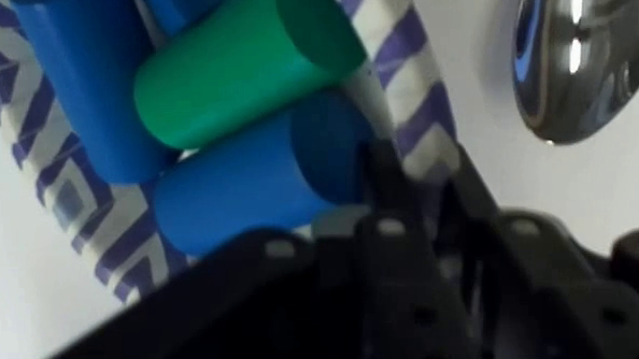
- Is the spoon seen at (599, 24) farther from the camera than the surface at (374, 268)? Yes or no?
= yes
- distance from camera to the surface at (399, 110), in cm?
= 15.0
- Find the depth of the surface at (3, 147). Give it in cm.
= 29.7
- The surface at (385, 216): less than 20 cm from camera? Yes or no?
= yes
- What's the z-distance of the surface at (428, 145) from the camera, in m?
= 0.151
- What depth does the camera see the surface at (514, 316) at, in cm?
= 11.9
